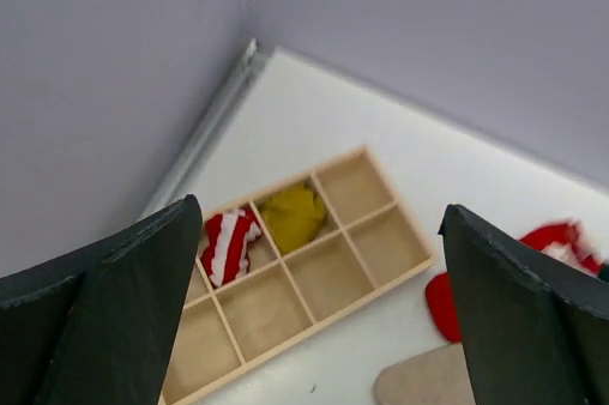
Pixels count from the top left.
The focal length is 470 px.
Prompt: How far ahead of the fingertips, in the direction they point, is the beige sock at (422, 393) in millimetres?
Response: About 39 millimeters

